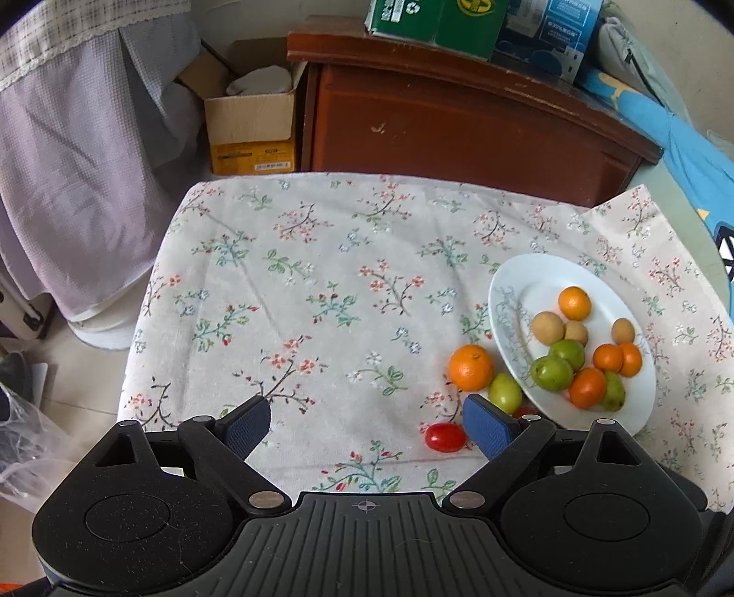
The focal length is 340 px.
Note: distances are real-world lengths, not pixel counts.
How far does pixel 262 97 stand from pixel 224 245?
0.244 meters

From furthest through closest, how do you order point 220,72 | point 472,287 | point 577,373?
point 220,72 → point 472,287 → point 577,373

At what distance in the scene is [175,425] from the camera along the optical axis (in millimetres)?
184

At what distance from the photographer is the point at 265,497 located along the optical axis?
0.061 meters

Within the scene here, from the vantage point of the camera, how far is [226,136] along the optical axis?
0.398 metres

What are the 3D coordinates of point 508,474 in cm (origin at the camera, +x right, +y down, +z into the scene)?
(3.2, 3.6, 6.8)

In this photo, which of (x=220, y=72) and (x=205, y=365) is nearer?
(x=205, y=365)

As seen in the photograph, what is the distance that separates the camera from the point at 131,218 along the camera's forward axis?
0.376 m

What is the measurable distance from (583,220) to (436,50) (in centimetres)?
30.7

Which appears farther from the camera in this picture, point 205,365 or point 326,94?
point 326,94

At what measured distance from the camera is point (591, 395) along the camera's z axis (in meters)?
0.217

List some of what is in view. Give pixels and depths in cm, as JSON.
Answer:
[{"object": "smaller red tomato", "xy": [445, 437], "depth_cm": 20.0}, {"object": "cardboard box", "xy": [250, 124], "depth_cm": 39.3}, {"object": "brown wooden cabinet", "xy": [459, 120], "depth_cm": 30.7}, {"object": "green fruit", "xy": [505, 393], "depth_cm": 22.0}, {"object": "white plate", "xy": [519, 294], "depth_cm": 29.0}]

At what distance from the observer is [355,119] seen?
0.301 m

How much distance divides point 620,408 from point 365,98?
0.362 metres

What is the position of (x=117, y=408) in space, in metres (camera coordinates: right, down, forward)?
(-0.441, 0.158, 0.469)

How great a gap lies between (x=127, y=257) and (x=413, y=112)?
43.6cm

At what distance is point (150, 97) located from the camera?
11.38 inches

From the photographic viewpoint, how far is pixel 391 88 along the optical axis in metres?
0.275
